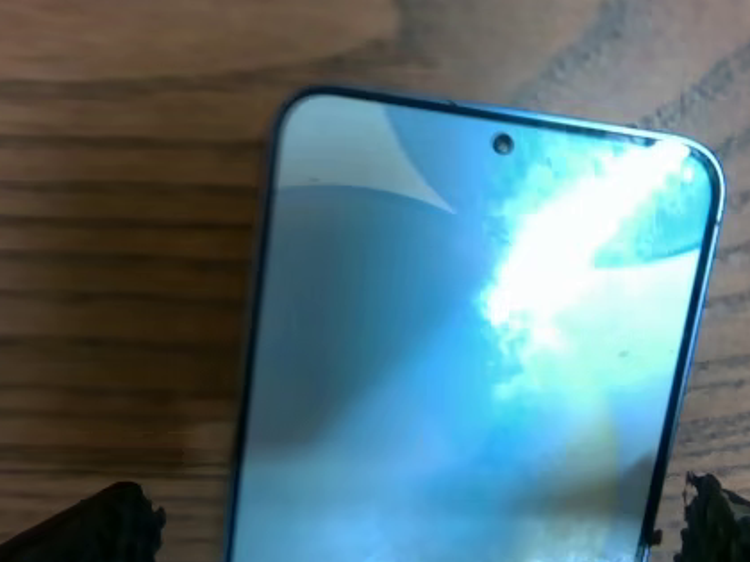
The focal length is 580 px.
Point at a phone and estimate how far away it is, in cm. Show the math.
Position in the image: (488, 238)
Edges: (248, 353), (679, 403)
Apparent size = sqrt((679 - 248)**2 + (403 - 353)**2) = 434 px
Physical size ~ 7.5 cm
Depth = focal length * physical size / apparent size = 580 * 7.5 / 434 = 10.0 cm
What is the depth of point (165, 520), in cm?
11.1
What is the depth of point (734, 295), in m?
0.109
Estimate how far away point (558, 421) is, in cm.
10.1
